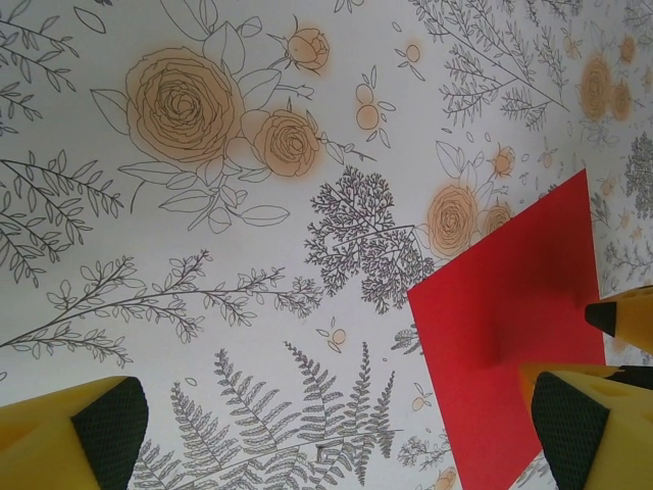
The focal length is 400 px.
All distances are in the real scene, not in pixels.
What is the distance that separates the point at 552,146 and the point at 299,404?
0.756ft

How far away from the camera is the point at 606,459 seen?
70mm

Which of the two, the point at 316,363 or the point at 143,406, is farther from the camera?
the point at 316,363

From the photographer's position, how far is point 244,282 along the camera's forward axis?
159 mm

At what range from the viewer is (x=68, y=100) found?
121 millimetres

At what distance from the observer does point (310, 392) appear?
18.2 centimetres

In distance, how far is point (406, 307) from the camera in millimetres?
209

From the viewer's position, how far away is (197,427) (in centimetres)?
15.5

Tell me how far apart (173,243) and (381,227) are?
9.6cm

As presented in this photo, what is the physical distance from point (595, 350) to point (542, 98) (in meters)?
0.219

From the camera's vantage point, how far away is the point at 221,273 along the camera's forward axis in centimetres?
15.3

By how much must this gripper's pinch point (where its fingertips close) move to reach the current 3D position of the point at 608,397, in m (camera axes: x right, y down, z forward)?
(0.051, -0.006, -0.020)

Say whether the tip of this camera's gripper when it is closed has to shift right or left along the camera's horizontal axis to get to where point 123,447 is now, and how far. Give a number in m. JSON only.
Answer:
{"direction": "left", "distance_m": 0.047}

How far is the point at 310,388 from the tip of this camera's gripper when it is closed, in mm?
94

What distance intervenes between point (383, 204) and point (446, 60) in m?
0.084

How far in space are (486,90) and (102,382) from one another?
227mm

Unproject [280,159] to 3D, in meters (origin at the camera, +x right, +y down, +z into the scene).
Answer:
(-0.020, -0.035, 0.161)

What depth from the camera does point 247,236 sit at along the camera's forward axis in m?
0.157

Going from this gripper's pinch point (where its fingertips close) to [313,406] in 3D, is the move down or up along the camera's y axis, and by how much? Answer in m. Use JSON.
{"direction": "down", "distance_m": 0.040}

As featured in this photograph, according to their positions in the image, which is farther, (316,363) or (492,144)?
(492,144)

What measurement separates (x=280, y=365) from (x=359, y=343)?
0.140 ft

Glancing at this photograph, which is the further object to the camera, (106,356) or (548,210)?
(548,210)

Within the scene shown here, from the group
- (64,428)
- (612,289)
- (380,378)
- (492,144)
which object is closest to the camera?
(64,428)

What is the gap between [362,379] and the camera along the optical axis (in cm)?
19.8

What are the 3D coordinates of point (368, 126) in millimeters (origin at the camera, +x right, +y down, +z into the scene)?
(18, -55, 182)

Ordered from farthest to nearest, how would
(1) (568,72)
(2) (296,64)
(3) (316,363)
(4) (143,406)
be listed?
1. (1) (568,72)
2. (3) (316,363)
3. (2) (296,64)
4. (4) (143,406)

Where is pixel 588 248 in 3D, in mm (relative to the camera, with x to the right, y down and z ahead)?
(201, 2, 307)
